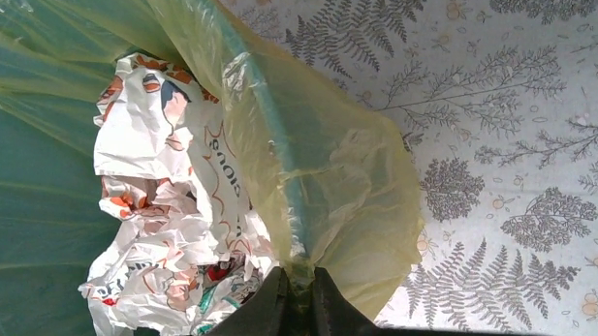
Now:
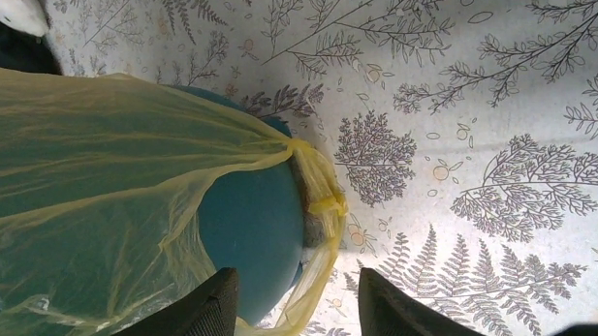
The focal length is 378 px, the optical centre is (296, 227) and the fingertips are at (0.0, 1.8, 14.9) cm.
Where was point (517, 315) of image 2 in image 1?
[533, 302]
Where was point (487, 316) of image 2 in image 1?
[512, 303]
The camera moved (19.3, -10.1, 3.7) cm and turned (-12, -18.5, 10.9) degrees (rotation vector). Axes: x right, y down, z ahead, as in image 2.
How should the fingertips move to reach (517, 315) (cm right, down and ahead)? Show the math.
In image 1: (533, 302)
Lens distortion: small
Without the rotation = (533, 302) rotated by (12, 18.5, -10.9) degrees = (758, 158)
Disparity in x = 758 − 517 = 241 px
Pixels from centre = 758 − 296 = 462 px
Depth = (focal length × move right − pixels from centre × move ahead) / disparity = (378 × 19.3 − 462 × 3.7) / 241 = (7295.4 − 1709.4) / 241 = 5586 / 241 = 23.2 cm
Right of the camera ≈ 13.8 cm
Down from the camera ≈ 5.5 cm
Offset = (right, down, depth) − fingertips = (13.8, 5.5, 23.2) − (0.0, 1.8, 14.9) = (13.8, 3.7, 8.3) cm
Would closing now pinch that exact spot? no
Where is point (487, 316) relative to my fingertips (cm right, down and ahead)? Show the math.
In image 1: (512, 303)
Lens distortion: small
Without the rotation = (512, 303) rotated by (12, 18.5, -10.9) degrees = (722, 165)
Disparity in x = 722 − 487 = 235 px
Pixels from centre = 722 − 296 = 426 px
Depth = (focal length × move right − pixels from centre × move ahead) / disparity = (378 × 19.3 − 426 × 3.7) / 235 = (7295.4 − 1576.2) / 235 = 5719.2 / 235 = 24.3 cm
Right of the camera = (x − centre x) × depth / focal length = (487 − 296) × 24.3 / 378 = 12.3 cm
Down from the camera = (y − centre y) × depth / focal length = (316 − 227) × 24.3 / 378 = 5.7 cm
Offset = (right, down, depth) − fingertips = (12.3, 5.7, 24.3) − (0.0, 1.8, 14.9) = (12.3, 3.9, 9.4) cm
Would closing now pinch that exact spot? no
